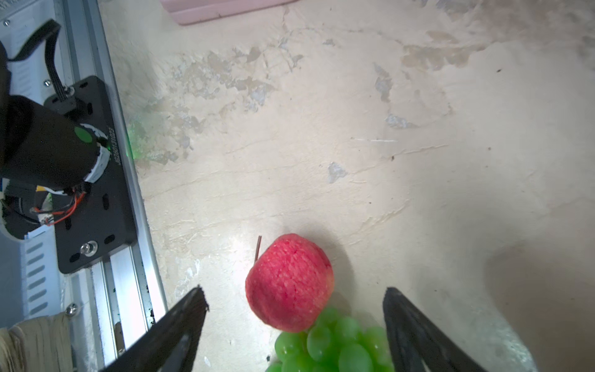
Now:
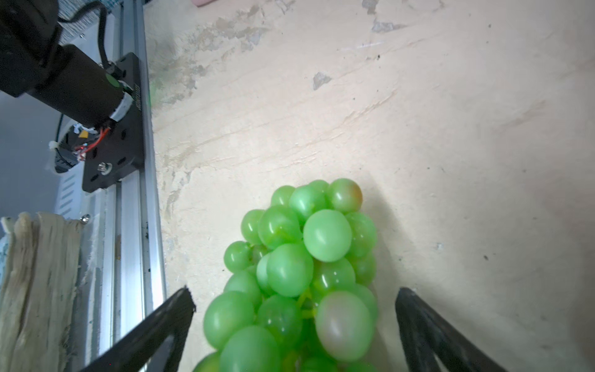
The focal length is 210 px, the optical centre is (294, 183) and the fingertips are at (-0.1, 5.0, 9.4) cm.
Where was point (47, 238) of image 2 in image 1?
[35, 353]
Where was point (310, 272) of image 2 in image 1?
out of view
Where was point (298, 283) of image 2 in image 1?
out of view
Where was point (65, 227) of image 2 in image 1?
[50, 329]
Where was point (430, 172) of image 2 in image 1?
[437, 295]
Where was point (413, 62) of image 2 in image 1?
[424, 173]
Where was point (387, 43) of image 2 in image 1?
[400, 144]
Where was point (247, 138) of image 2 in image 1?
[261, 229]
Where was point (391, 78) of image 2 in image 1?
[405, 186]
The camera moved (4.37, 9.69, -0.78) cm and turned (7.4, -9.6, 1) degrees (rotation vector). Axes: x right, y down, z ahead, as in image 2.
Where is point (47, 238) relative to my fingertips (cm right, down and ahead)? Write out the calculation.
In image 1: (35, 353)
Lens distortion: small
Without the rotation = (35, 353) rotated by (-7.4, 9.6, -1) degrees = (90, 371)
Disparity in y = 371 - 238 = 133 px
Pixels from centre = 371 - 183 = 188 px
Depth = (focal length × move down - pixels from centre × move ahead) / disparity = (210 × 9.69 - 188 × (-0.78)) / 133 = (2034.9 - (-146.64)) / 133 = 2181.54 / 133 = 16.4 cm
Right of the camera ≈ -19.4 cm
Down from the camera ≈ 4.1 cm
From the fingertips = (right, down, depth) - fingertips = (-19.4, 4.1, 16.4) - (-0.1, 5.0, 9.4) = (-19.3, -0.9, 7.0) cm
Between the fingers? no
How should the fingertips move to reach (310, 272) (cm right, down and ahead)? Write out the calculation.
In image 1: out of view, so can't triangulate
Estimated depth ≈ 7.6 cm
Right of the camera ≈ 0.6 cm
Down from the camera ≈ 3.0 cm
From the fingertips = (right, down, depth) - fingertips = (0.6, 3.0, 7.6) - (-0.1, 5.0, 9.4) = (0.7, -2.0, -1.8) cm
Between the fingers? no
